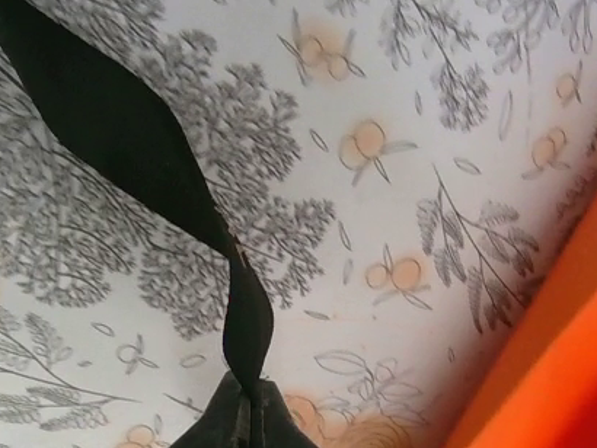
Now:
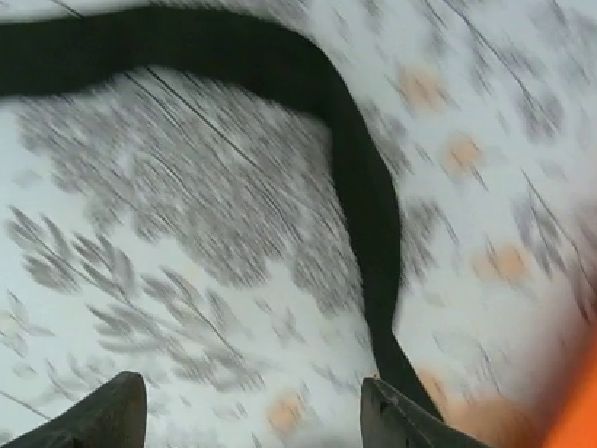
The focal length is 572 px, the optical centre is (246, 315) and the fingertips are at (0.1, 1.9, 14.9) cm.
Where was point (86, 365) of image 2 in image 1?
out of view
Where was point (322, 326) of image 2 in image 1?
[179, 348]
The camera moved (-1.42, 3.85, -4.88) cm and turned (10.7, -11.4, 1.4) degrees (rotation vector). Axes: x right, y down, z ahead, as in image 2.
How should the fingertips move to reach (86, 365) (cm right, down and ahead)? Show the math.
Same point in image 1: out of view, so can't triangulate
Estimated depth ≈ 20.8 cm
Right of the camera = (x − centre x) × depth ÷ focal length = (86 − 246) × 20.8 ÷ 572 = -5.8 cm
Down from the camera = (y − centre y) × depth ÷ focal length = (365 − 315) × 20.8 ÷ 572 = 1.8 cm
Offset = (right, down, depth) − fingertips = (-5.8, 1.8, 20.8) − (0.1, 1.9, 14.9) = (-5.9, -0.1, 5.9) cm
Would closing now pinch that exact spot? no
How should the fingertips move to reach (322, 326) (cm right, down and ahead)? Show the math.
Same point in image 1: (179, 348)
Lens distortion: small
With the camera's turn undone = (179, 348) rotated by (-10.7, 11.4, -1.4) degrees = (295, 458)
Parallax in y = 458 − 326 = 132 px
Pixels from centre = 458 − 315 = 143 px
Depth = (focal length × move down − pixels from centre × move ahead) ÷ parallax = (572 × 3.85 − 143 × (-4.88)) ÷ 132 = (2202.2 − (-697.84)) ÷ 132 = 2900.04 ÷ 132 = 22.0 cm
Right of the camera = (x − centre x) × depth ÷ focal length = (322 − 246) × 22.0 ÷ 572 = 2.9 cm
Down from the camera = (y − centre y) × depth ÷ focal length = (326 − 315) × 22.0 ÷ 572 = 0.4 cm
Offset = (right, down, depth) − fingertips = (2.9, 0.4, 22.0) − (0.1, 1.9, 14.9) = (2.8, -1.5, 7.1) cm
Would closing now pinch that exact spot? no
